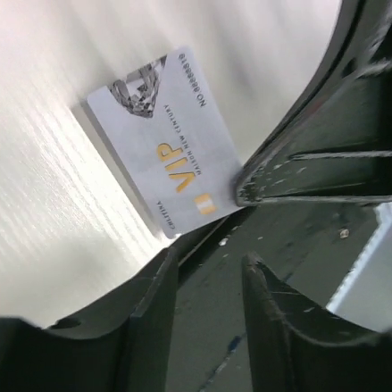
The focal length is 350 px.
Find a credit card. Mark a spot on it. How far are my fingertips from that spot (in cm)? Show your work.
Where the fingertips would meet: at (207, 259), depth ≈ 14.9 cm
Credit card: at (161, 134), depth ≈ 17.3 cm
Ahead = object depth − fingertip depth = 17.3 − 14.9 = 2.4 cm
Right of the fingertips ≈ -2.3 cm
Down from the fingertips ≈ -5.9 cm
Distance = √(ahead² + right² + down²) = √(2.4² + (-2.3)² + (-5.9)²) = 6.8 cm
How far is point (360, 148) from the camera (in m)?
0.163
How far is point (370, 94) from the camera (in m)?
0.154
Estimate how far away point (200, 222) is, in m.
0.193
